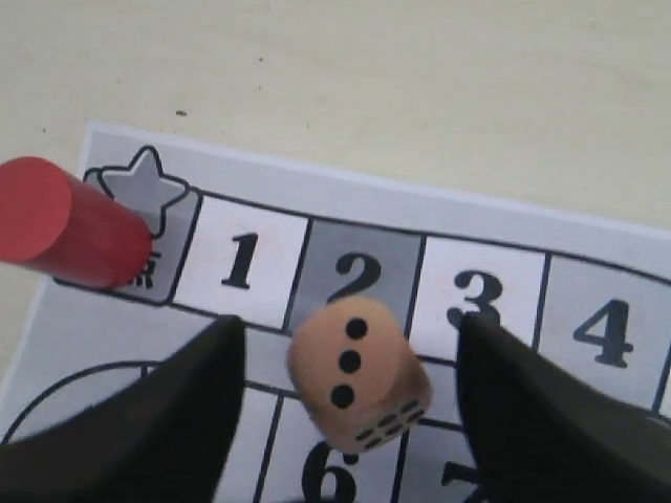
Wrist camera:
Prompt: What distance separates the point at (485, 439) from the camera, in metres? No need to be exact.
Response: The depth is 0.10 m.

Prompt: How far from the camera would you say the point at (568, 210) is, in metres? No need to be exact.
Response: About 0.20 m.

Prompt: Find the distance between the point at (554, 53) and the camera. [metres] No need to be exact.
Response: About 0.22 m.

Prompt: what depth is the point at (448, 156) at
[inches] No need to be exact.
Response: I'd estimate 8 in.

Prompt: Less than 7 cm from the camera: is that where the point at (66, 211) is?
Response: no

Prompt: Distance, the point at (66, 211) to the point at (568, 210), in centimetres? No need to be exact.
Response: It's about 18 cm.

